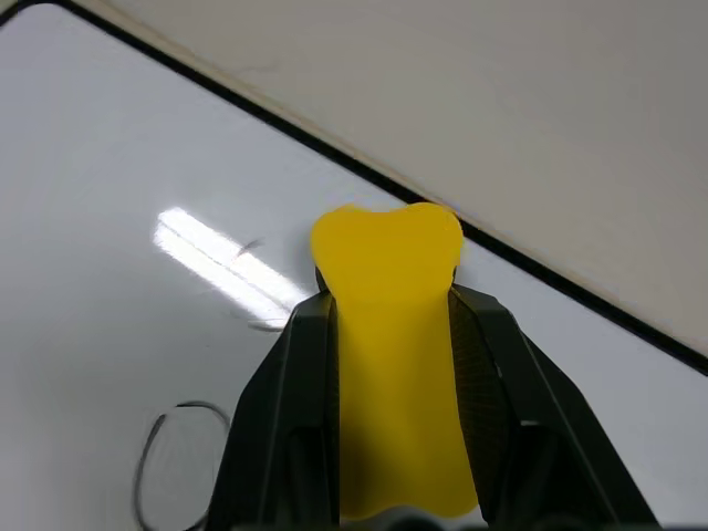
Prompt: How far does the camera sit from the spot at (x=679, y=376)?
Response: ~11.1 cm

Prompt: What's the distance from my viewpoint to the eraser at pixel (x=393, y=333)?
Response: ~9.3 cm

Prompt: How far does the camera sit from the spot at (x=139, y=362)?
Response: ~11.5 cm

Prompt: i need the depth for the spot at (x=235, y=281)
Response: ~12.2 cm

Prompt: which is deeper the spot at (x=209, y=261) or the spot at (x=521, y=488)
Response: the spot at (x=209, y=261)

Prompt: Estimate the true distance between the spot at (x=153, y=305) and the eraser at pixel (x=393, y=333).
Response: ~6.9 cm

